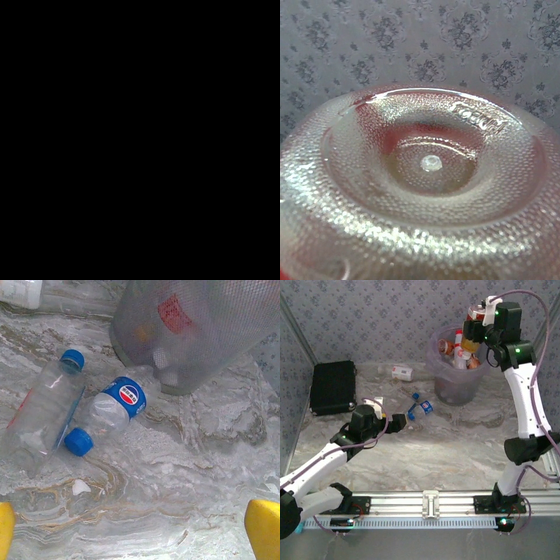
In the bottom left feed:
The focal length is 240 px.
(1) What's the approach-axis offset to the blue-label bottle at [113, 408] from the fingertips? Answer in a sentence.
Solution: Only counting the approach direction, the blue-label bottle at [113, 408] is forward of the fingertip plane by 7.7 inches.
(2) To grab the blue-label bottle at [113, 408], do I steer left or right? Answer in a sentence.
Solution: Aligning the TCP with the blue-label bottle at [113, 408] requires a shift to the left.
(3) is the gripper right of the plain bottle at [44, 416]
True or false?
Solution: True.
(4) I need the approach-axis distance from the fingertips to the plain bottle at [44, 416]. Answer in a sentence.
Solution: Depth-wise, along the approach, the plain bottle at [44, 416] lies in front of the fingers by 5.9 inches.
